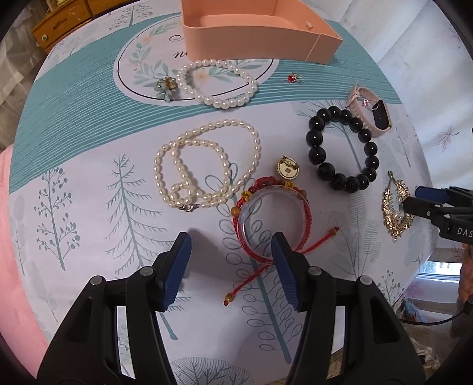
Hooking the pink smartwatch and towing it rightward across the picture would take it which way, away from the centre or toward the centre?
away from the centre
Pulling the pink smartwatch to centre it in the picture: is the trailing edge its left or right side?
right
